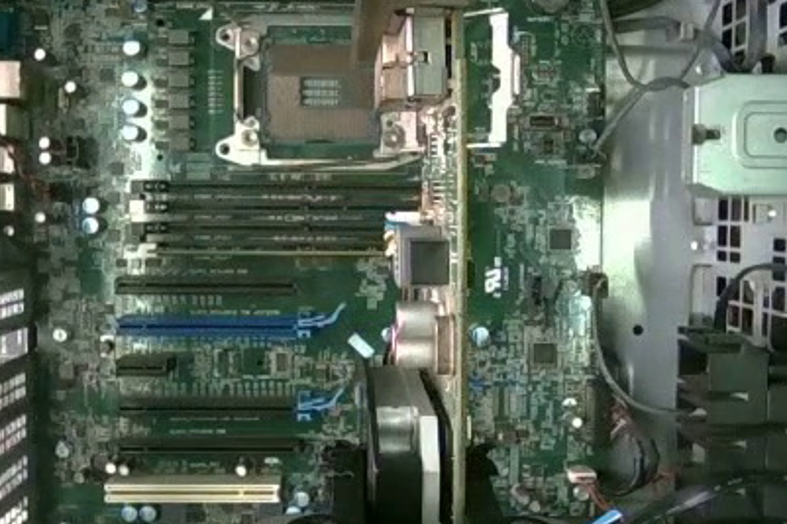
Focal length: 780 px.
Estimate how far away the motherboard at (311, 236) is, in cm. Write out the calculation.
True size ≈ 28.4 cm
Edge pixels: (32, 239), (599, 233)
Size in pixels = √((599 - 32)² + (239 - 233)²) = 567 px
Depth = focal length · true size / size in pixels = 780 · 28.4 / 567 = 39.1 cm
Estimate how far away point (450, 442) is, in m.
0.13
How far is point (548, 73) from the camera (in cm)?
38.6
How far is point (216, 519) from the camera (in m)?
0.39
